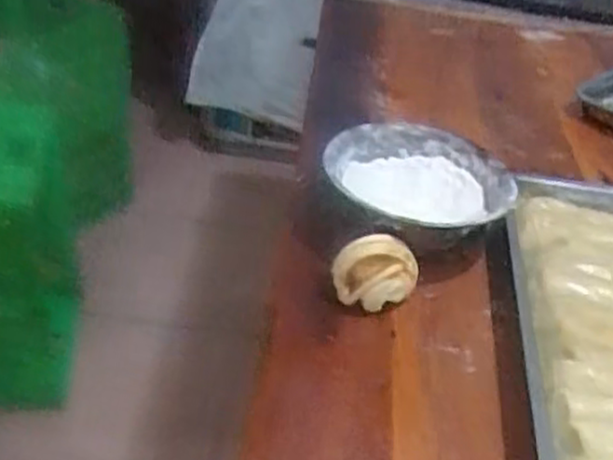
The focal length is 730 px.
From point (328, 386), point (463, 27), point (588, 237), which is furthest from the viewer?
point (463, 27)

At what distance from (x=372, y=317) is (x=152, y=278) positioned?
119.2cm

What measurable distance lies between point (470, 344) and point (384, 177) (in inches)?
11.42

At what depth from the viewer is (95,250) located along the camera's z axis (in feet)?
6.23

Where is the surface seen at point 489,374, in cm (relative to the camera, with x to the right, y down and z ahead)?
(18.1, 14.3, 70.5)

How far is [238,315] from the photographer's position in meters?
1.80

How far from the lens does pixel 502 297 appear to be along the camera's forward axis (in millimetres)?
820

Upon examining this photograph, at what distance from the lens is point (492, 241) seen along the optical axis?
87.6 centimetres

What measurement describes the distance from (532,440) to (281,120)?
1737 millimetres

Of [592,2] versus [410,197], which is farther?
[592,2]

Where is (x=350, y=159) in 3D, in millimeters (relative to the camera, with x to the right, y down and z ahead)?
(58, -90, 943)

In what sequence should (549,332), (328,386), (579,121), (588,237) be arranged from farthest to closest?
(579,121)
(588,237)
(549,332)
(328,386)

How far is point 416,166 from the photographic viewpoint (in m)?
0.97

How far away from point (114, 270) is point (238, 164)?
0.73 meters

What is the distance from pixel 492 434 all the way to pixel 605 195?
44.6cm

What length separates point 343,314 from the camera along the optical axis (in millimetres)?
749

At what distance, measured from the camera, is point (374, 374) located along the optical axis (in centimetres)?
69.1

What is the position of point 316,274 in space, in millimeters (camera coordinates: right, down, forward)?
(11, 48, 786)

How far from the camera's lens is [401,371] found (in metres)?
0.70

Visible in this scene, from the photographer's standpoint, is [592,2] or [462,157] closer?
[462,157]

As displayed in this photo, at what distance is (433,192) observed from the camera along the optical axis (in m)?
0.93

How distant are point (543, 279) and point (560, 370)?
157 millimetres

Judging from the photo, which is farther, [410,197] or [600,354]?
[410,197]
